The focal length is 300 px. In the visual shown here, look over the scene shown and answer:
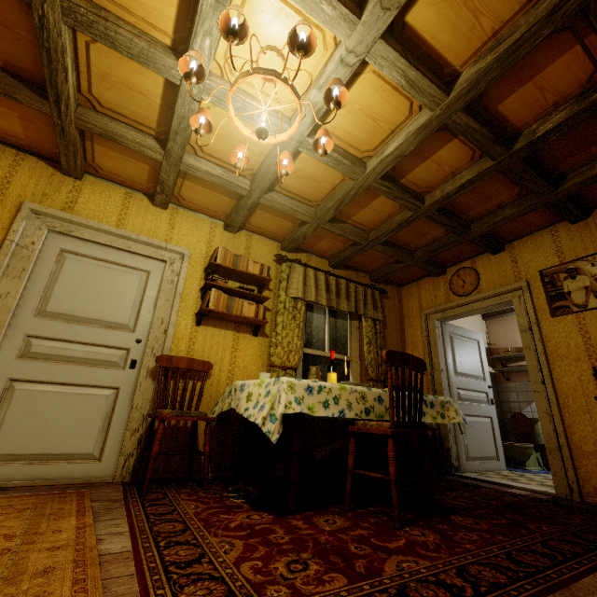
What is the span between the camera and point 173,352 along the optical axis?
10.3 feet

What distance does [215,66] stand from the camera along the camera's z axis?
215 cm

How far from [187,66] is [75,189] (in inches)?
84.2

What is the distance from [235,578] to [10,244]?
3.15 meters

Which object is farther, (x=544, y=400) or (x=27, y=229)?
(x=544, y=400)

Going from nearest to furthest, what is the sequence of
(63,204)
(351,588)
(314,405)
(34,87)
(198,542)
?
(351,588) → (198,542) → (314,405) → (34,87) → (63,204)

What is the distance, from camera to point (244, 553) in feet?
4.55

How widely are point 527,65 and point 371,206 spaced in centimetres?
168

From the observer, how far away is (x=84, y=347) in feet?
9.18

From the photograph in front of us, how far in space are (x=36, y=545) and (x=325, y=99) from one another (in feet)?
9.00

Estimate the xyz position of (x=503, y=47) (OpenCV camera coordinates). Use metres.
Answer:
(1.28, -1.57, 1.86)

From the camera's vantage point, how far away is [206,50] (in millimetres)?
1950

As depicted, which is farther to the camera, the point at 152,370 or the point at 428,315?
the point at 428,315

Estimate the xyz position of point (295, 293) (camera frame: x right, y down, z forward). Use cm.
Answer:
(-4, -7, 388)

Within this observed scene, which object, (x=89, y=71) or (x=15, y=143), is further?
(x=15, y=143)

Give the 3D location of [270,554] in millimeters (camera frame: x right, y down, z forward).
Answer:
(-133, 1193, 1391)

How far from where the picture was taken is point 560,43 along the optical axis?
1.92 meters

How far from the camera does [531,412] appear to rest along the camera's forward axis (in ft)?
18.1

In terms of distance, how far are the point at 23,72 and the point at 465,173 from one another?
3781 millimetres

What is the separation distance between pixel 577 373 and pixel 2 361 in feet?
17.6

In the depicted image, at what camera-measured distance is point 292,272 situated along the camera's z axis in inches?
156

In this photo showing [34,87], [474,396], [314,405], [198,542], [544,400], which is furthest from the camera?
[474,396]

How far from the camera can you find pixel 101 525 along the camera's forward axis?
1643mm
